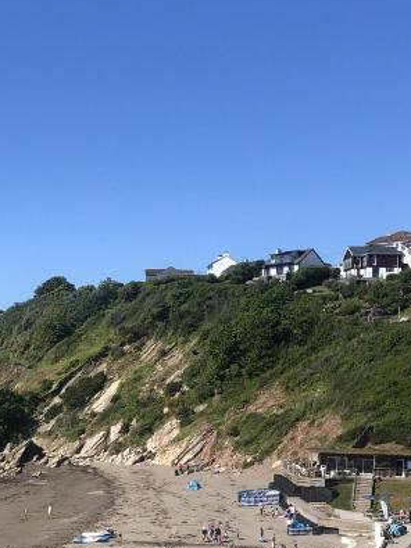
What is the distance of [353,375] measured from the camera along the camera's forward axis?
174ft

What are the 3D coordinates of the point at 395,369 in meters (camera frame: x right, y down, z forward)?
(10.93, 5.62, 51.53)

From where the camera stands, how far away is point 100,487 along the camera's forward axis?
158 ft

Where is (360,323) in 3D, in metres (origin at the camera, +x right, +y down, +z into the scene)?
(10.81, 3.62, 62.73)

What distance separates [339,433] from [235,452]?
755 cm

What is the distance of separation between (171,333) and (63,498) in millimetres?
30429

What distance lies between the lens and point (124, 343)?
7643 centimetres

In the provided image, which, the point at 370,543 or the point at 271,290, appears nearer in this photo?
the point at 370,543

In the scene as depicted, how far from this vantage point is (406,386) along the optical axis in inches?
1937

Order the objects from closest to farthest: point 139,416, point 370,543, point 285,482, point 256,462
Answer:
point 370,543 → point 285,482 → point 256,462 → point 139,416

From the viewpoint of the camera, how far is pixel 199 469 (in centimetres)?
5180

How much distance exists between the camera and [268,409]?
54.9m

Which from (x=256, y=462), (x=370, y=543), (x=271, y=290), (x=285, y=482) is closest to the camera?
(x=370, y=543)

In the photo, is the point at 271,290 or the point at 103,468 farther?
the point at 271,290

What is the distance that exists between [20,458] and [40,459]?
150cm

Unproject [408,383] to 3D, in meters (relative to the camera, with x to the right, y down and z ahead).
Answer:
(11.27, 6.16, 49.42)

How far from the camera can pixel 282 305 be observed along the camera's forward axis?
69.5 metres

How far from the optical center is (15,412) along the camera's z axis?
64960 mm

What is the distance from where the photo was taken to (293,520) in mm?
33265

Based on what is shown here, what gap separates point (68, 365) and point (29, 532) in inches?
1595

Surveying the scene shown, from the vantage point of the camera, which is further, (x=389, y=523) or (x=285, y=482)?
(x=285, y=482)

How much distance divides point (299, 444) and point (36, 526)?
17.7 m

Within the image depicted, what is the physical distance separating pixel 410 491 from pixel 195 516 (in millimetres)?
9280
